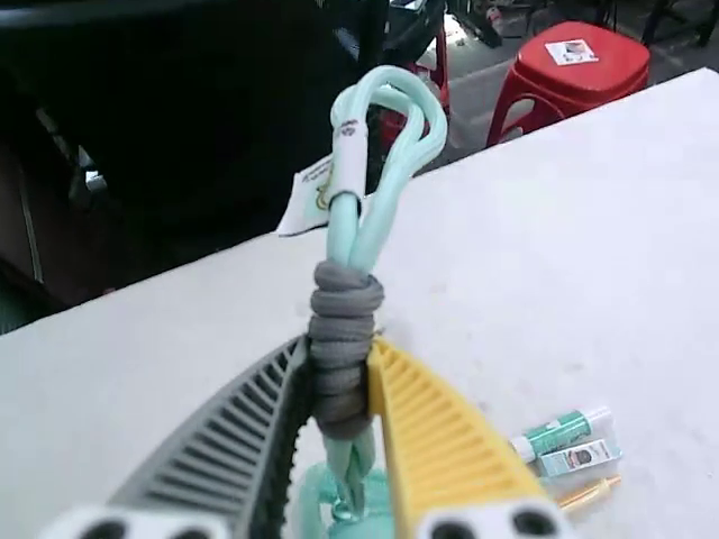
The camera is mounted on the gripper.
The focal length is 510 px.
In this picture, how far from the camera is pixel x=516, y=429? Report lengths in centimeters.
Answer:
39.8 centimeters.
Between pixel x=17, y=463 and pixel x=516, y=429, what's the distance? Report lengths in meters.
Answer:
0.405 meters.
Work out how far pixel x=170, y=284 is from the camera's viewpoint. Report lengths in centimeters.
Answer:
51.7 centimeters.
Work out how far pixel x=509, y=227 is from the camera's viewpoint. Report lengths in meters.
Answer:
0.528 meters.
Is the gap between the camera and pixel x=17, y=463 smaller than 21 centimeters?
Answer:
No.
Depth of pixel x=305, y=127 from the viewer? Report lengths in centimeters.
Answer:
70.0 centimeters.
